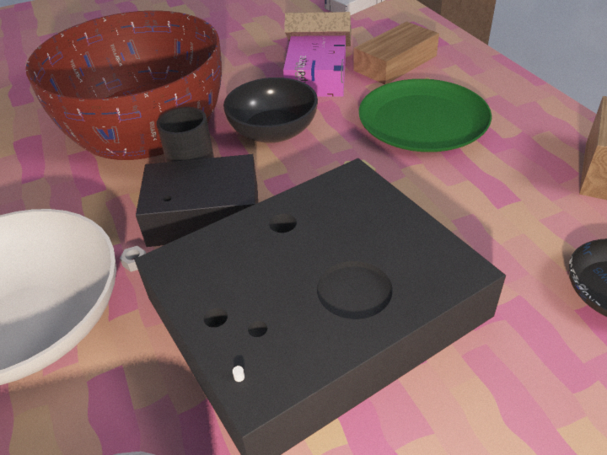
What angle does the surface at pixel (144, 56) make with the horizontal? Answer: 72°.
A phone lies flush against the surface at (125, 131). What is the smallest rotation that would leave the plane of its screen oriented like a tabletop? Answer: 78°.
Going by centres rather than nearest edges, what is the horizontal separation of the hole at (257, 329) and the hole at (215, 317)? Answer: 3.2 cm.
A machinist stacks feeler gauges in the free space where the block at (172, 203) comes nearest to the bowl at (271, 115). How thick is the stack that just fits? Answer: 5.1 cm.
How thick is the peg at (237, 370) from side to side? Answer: 0.7 cm.
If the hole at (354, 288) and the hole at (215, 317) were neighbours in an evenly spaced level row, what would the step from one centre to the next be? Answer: 9.9 cm.
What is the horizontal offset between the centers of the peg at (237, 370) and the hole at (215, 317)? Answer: 5.1 cm.
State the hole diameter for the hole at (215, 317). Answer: 1.7 cm.
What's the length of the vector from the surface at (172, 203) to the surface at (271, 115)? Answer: 20.9 cm.
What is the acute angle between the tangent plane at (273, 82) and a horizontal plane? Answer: 80°.
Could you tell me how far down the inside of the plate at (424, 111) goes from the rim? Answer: 1.1 cm.
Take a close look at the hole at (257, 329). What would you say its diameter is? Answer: 1.3 cm.
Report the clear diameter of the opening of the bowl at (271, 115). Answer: 9.7 cm.
